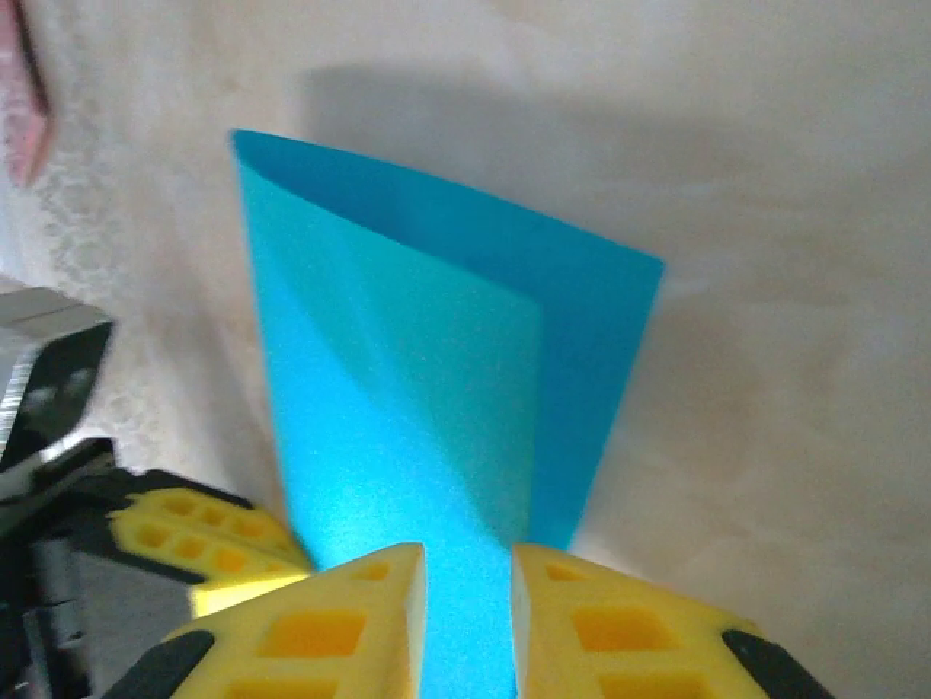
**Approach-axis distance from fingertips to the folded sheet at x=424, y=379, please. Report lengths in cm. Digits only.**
3.2

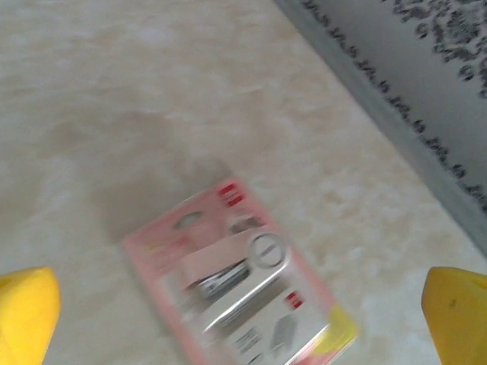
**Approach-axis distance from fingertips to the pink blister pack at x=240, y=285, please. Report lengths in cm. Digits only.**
8.9

